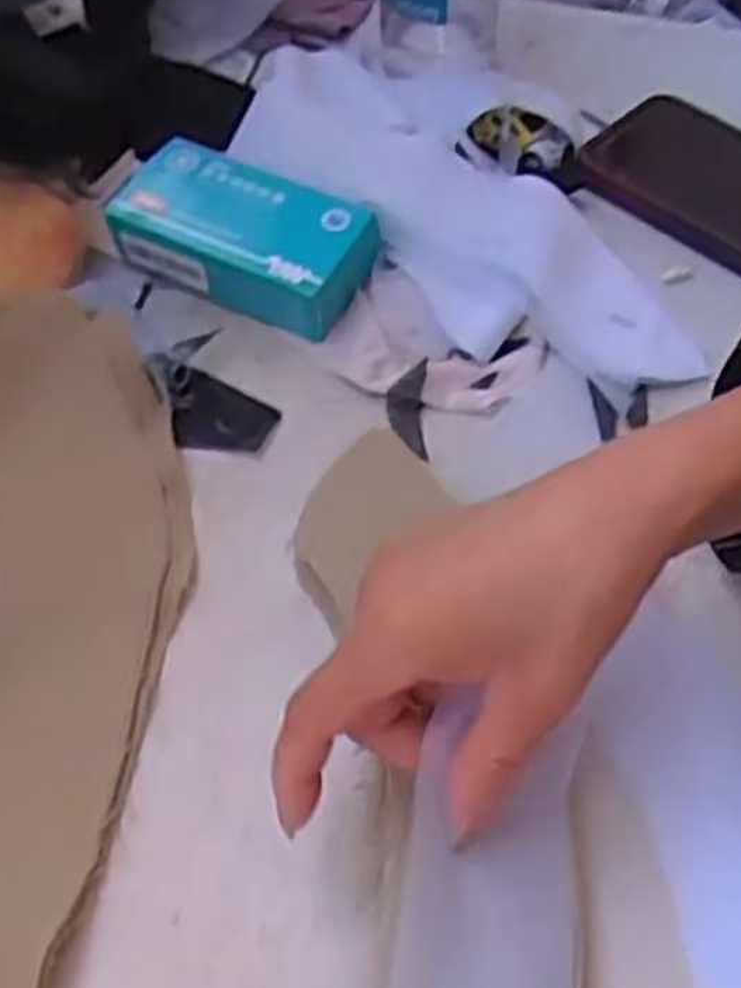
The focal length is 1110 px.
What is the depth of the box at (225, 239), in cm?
48.0
